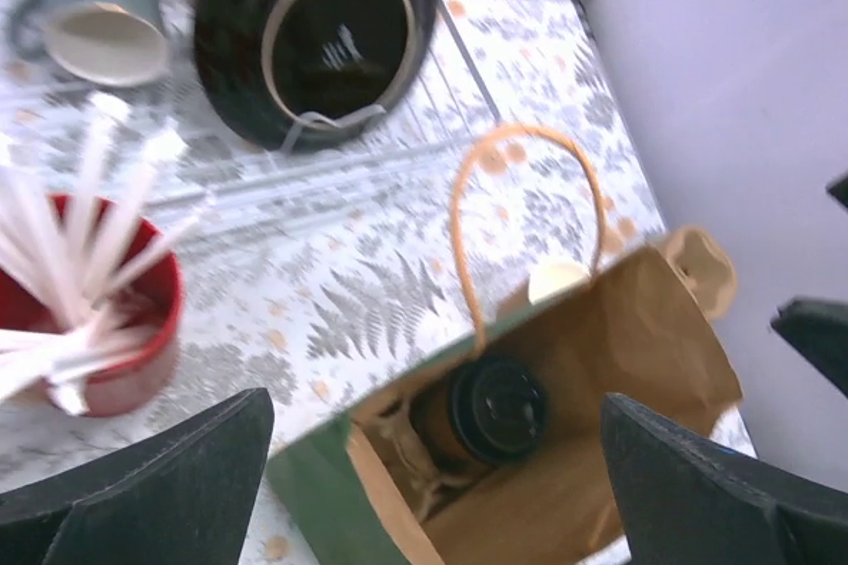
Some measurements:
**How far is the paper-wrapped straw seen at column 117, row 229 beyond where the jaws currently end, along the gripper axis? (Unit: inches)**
6.7in

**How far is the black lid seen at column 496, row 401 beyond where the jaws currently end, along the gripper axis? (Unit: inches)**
6.2in

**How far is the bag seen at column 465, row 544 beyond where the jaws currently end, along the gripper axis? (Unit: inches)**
1.7in

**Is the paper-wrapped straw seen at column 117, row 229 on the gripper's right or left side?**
left

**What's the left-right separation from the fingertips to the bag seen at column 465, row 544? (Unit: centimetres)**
1.7cm right

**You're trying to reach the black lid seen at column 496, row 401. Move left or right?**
right

